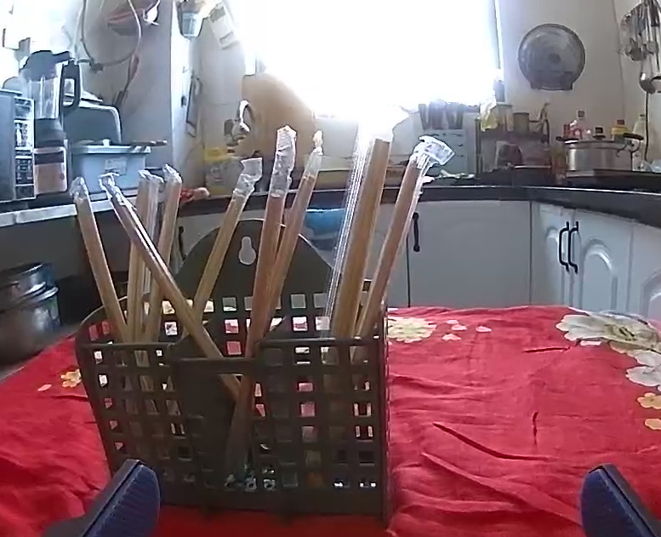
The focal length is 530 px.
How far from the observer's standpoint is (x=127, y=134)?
2.02 metres

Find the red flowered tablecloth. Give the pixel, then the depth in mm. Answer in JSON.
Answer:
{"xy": [504, 445], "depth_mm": 307}

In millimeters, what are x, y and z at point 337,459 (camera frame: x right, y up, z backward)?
(3, -100, -262)

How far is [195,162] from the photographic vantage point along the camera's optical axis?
7.403 feet

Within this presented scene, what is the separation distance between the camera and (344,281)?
256 mm

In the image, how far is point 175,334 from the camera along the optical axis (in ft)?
1.11

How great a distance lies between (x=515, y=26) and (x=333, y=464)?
225.8 cm

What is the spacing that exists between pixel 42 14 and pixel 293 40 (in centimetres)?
115.9

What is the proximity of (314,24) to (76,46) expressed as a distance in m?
1.08

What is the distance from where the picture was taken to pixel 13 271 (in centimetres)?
115.1

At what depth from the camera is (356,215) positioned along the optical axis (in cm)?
25.3

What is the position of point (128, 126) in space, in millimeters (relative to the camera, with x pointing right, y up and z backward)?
(-842, 604, -2017)

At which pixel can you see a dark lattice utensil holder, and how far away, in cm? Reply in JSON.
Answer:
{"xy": [240, 414], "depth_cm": 26.7}

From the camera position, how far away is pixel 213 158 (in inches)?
87.96

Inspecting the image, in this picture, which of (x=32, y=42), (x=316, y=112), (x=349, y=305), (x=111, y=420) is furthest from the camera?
(x=316, y=112)

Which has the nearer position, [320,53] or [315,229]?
[315,229]

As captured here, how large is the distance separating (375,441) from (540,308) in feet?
1.36

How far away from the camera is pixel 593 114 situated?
6.442 ft

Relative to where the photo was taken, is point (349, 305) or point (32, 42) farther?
point (32, 42)
